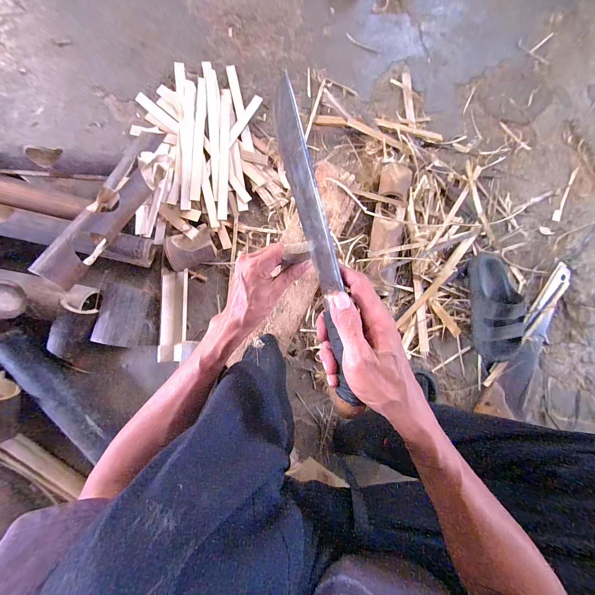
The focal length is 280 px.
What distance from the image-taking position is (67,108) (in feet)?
2.281

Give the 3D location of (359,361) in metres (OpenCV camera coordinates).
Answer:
(0.050, 0.052, 0.229)

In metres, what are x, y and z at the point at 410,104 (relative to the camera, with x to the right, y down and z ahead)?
(0.294, -0.504, 0.731)

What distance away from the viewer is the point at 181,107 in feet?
2.200

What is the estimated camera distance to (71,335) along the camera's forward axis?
1.946ft

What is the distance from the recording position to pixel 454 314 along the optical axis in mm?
680

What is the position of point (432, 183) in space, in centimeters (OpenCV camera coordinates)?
(33.0, -28.0, 68.6)

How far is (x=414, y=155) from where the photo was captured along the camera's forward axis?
0.679m

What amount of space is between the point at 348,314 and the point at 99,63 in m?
0.970

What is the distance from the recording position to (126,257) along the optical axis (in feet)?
1.984

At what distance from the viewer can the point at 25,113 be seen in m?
0.690

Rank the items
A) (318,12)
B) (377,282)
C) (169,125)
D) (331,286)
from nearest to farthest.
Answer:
(331,286)
(377,282)
(169,125)
(318,12)

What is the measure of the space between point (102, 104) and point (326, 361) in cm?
86.5

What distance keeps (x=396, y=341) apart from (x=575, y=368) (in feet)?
2.403

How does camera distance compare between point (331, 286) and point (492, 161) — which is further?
point (492, 161)

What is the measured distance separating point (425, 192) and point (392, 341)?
1.857 ft

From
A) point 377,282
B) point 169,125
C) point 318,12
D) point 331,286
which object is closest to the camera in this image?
point 331,286

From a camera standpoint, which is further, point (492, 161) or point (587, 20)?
point (587, 20)

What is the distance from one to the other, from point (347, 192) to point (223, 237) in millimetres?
307

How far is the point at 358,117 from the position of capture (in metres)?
0.699

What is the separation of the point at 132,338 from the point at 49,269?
191 millimetres

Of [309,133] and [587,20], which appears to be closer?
[309,133]

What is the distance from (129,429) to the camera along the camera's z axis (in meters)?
0.328
